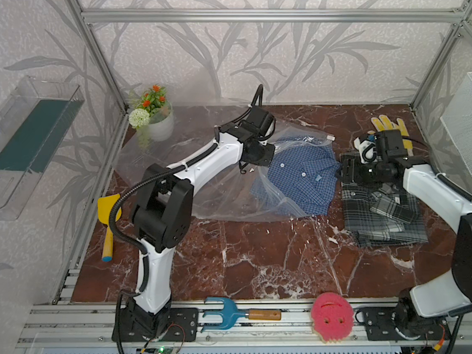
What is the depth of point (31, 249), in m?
0.78
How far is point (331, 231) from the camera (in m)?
0.91
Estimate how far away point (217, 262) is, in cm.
84.9
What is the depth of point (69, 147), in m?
0.94
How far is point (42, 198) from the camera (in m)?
0.82
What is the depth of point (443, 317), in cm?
64.0
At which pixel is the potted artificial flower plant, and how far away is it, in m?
(153, 119), 1.007 m
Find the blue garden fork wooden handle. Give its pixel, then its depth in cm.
(232, 315), 74.5 cm
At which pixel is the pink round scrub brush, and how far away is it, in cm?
(332, 314), 73.3 cm
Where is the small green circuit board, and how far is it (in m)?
(154, 350), 0.717 m
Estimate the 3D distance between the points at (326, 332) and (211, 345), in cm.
27.2
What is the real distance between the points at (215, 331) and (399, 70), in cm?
104.0
